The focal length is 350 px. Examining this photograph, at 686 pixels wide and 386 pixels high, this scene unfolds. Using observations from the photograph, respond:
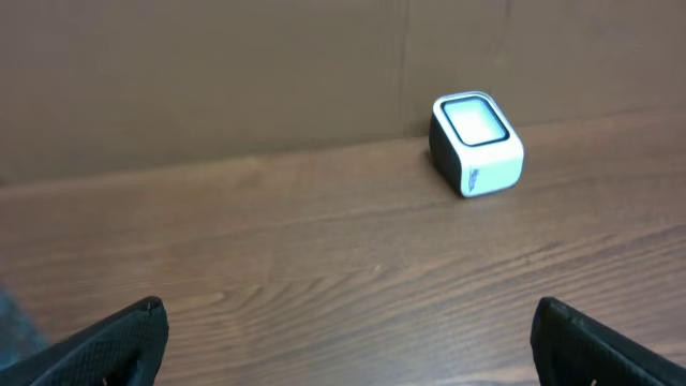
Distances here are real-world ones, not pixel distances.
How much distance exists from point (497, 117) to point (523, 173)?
9.3 cm

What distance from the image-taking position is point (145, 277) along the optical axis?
0.382 meters

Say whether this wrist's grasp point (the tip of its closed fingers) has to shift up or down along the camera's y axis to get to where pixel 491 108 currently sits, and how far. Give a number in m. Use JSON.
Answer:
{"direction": "up", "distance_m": 0.148}

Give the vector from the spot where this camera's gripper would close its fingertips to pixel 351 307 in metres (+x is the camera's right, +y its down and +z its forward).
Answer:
(0.007, 0.077, 0.247)

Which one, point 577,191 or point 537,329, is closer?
point 537,329

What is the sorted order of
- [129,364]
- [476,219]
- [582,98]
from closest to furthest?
[129,364] → [476,219] → [582,98]

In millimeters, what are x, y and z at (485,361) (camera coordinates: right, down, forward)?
(119, 143, 295)

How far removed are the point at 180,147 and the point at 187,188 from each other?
0.082 m

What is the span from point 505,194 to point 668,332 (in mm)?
207

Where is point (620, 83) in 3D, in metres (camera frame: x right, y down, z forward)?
(0.449, -0.182, 0.562)

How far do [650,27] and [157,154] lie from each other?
0.772m

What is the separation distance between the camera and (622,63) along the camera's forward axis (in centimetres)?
54.1

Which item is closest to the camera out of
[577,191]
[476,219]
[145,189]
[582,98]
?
[476,219]

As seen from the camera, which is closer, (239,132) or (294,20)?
(294,20)

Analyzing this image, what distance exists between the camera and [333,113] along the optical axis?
0.538 m

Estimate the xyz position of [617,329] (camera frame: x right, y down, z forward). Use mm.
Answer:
(245, 121, 309)

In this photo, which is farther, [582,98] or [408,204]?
[582,98]

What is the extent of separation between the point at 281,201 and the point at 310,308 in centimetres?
17.1

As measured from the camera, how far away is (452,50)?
0.496m

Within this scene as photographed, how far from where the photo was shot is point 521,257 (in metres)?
0.376

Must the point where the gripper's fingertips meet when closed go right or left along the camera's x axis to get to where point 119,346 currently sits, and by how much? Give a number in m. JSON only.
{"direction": "left", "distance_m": 0.049}

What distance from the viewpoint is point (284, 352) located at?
31.0 cm

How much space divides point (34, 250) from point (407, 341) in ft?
1.497

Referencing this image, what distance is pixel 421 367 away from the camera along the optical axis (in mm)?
294

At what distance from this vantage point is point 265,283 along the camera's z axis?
1.209 ft

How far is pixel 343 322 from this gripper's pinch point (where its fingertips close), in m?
0.251

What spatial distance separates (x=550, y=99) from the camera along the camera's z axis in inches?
22.24
